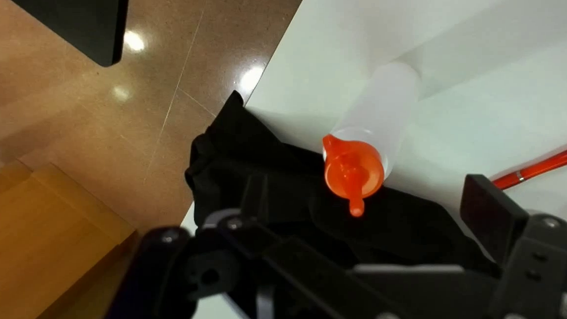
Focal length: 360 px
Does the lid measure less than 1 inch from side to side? No
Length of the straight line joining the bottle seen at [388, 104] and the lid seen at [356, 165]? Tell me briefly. roughly 3.2 inches
